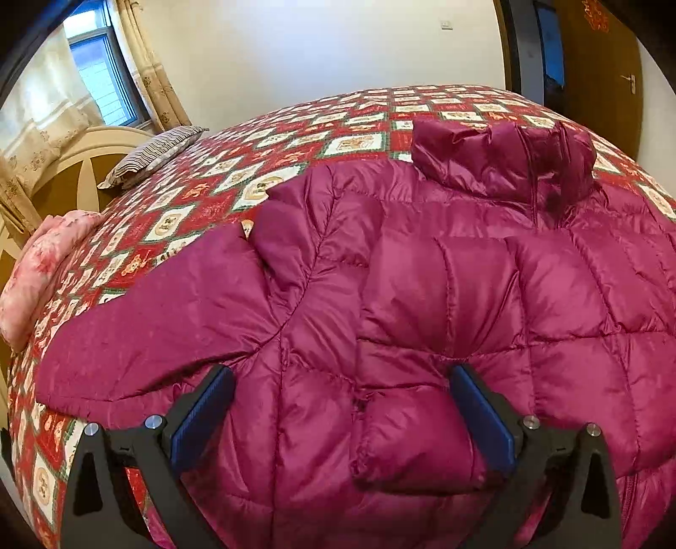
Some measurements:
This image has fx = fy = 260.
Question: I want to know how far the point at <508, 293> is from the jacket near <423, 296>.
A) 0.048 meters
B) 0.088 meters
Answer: A

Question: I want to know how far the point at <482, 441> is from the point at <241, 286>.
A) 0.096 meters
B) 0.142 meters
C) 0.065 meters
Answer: B

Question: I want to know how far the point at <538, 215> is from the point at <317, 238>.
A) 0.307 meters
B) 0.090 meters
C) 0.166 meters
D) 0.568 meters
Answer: C

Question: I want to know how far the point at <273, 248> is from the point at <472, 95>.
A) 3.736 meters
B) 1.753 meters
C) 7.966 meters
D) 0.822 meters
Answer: D

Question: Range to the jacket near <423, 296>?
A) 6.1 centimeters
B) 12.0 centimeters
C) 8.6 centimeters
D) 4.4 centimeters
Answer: B

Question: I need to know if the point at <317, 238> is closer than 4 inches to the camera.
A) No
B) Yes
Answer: A

